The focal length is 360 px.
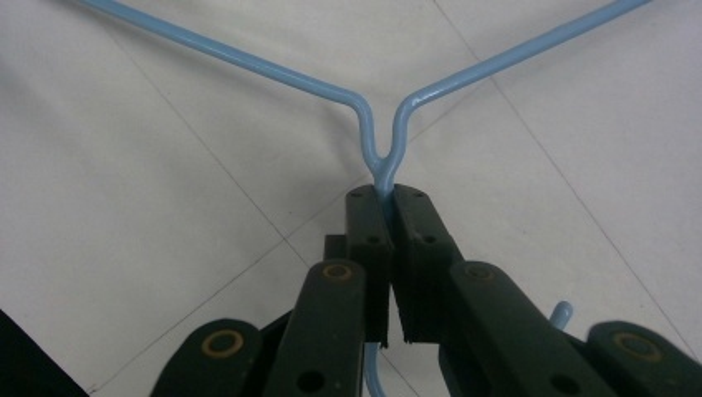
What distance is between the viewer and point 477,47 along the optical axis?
0.12 m

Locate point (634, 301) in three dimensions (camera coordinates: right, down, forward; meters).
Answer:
(0.106, 0.039, 0.133)

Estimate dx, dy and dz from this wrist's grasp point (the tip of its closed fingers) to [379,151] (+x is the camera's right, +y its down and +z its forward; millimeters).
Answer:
(2, -23, 14)

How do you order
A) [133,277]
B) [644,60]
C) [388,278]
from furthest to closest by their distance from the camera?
[133,277] > [644,60] > [388,278]

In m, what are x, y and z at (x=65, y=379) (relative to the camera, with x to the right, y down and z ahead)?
(-0.118, 0.075, 0.148)

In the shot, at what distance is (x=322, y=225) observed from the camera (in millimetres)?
132

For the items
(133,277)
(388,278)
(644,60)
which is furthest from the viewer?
(133,277)

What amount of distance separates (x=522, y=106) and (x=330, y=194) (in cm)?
7.3

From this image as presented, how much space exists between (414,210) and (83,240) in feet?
0.42

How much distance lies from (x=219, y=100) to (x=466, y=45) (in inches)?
3.39

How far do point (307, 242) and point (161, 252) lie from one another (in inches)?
2.21

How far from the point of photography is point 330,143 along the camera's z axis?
12.7 cm

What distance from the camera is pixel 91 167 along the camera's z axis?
0.13m

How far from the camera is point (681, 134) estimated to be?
0.12 m

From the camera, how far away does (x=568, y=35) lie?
0.12 m

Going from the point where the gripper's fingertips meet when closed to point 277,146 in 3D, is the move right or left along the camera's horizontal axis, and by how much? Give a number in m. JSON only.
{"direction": "left", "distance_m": 0.035}

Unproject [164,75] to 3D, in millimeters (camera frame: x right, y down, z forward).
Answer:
(-65, -43, 125)

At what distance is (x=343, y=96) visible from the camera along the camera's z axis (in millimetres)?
118

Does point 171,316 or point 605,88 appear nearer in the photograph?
point 605,88

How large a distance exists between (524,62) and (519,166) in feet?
0.12

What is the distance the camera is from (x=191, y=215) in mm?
133

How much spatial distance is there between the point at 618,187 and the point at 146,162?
0.554 feet

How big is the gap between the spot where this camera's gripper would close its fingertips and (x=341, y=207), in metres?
0.02

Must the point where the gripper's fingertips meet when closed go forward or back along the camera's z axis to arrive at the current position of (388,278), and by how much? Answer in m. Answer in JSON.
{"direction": "back", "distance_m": 0.039}

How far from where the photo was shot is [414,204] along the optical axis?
0.09 metres
